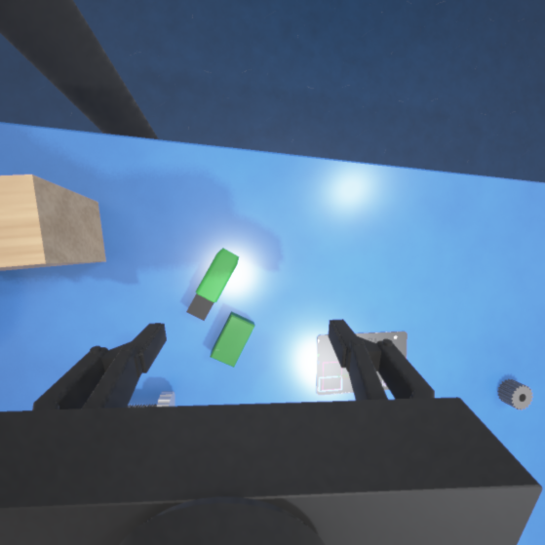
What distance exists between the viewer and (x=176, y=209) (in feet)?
0.686

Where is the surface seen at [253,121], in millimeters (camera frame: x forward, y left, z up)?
(978, 71, 553)

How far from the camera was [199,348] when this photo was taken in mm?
218

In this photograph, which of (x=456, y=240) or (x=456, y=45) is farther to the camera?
(x=456, y=45)

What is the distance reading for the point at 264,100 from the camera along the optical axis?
38.59 inches

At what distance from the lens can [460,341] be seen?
0.255 metres

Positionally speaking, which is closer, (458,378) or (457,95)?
(458,378)

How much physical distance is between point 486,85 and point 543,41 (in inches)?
13.47

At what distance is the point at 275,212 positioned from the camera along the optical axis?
22.1 centimetres

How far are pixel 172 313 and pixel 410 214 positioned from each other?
0.223 m

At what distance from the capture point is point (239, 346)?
0.682 ft

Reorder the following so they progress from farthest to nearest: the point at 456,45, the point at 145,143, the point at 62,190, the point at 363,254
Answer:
the point at 456,45 → the point at 363,254 → the point at 145,143 → the point at 62,190

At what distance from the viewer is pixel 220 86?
0.954 m

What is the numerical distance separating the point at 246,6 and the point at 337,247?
1.183 metres

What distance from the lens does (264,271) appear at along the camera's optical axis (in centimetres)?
22.2

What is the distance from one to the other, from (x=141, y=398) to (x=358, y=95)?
1216mm

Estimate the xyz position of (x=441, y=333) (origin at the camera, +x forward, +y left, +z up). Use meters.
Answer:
(0.251, -0.159, -0.058)
